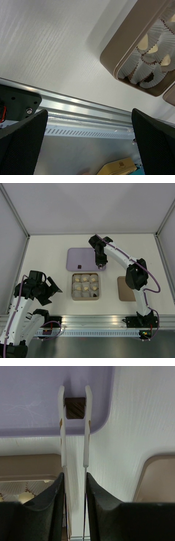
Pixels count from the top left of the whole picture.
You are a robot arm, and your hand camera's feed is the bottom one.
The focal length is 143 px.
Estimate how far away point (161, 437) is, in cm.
22.6
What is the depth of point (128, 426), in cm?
21.4
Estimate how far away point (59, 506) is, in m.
0.090
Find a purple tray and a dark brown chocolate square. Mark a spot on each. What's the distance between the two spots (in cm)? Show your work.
Purple tray: pixel (34, 398), depth: about 18.8 cm
Dark brown chocolate square: pixel (75, 407), depth: about 18.2 cm
Difference in the image plane: about 5.6 cm
Depth difference = 18.8 - 18.2 = 0.6 cm
Distance = sqrt(difference in the image plane^2 + depth difference^2) = sqrt(5.6^2 + 0.6^2) = 5.6 cm
